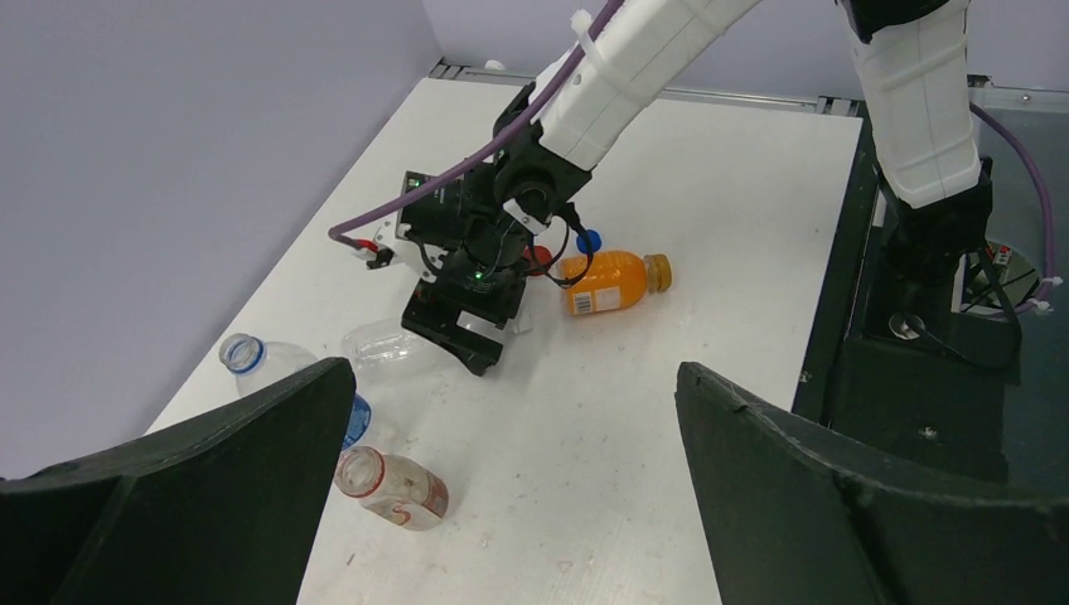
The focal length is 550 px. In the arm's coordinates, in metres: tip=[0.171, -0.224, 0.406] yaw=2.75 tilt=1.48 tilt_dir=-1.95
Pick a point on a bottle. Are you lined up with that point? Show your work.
Bottle: pixel (398, 490)
Where the gripper would land if it went straight down: (622, 579)
Gap right in the picture ≈ -0.173 m
Gap up in the picture ≈ 0.058 m
Picture right, in the arm's axes = (cos(yaw), sin(yaw)) = (cos(2.75), sin(2.75)) = (-0.924, 0.382)
Picture up, in the arm's axes = (-sin(yaw), cos(yaw)) = (-0.382, -0.924)
Move = gap right × picture right + gap up × picture up = -0.173 × (-0.924, 0.382) + 0.058 × (-0.382, -0.924) = (0.138, -0.120) m
Goal = tip + move = (0.171, -0.224) + (0.138, -0.120) = (0.309, -0.344) m
Distance to move = √(0.138² + (-0.120)²) = 0.183 m
Lined up (within 0.02 m)? 0.183 ≥ 0.02, so no
